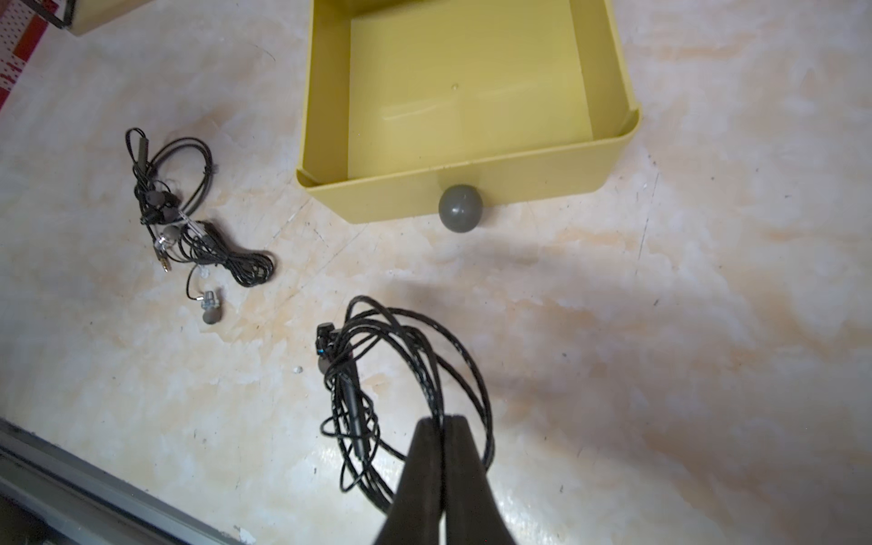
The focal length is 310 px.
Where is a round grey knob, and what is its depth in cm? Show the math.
Position in the image: (461, 205)
Opposite edges: (438, 209), (482, 209)
Span in pixels = 482 − 438 = 44 px
Real span ≈ 2.7 cm
Distance = focal length × real span / span in pixels = 310 × 2.7 / 44 = 19.0 cm
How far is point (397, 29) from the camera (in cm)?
27.1
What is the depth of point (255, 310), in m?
0.243
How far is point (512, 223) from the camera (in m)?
0.218
